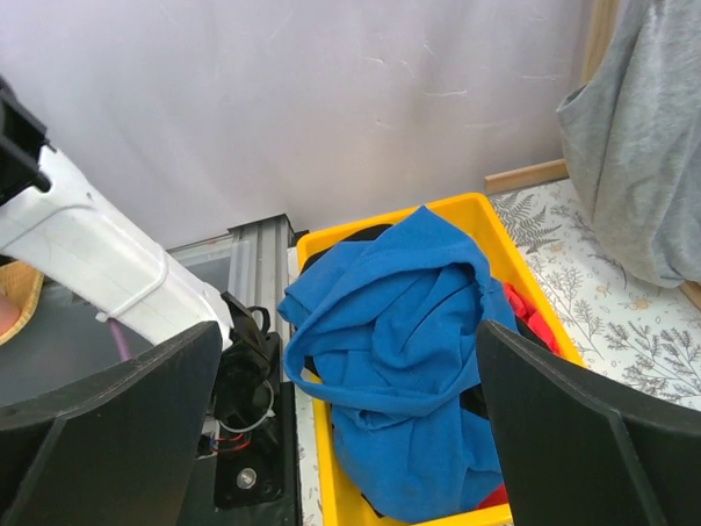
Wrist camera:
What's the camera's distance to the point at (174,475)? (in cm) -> 11 cm
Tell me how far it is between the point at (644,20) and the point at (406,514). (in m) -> 0.44 m
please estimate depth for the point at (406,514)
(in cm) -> 36 cm
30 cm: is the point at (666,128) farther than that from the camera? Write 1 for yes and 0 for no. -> 1
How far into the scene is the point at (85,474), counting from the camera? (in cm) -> 7 cm
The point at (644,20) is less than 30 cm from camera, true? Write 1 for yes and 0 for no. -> 0
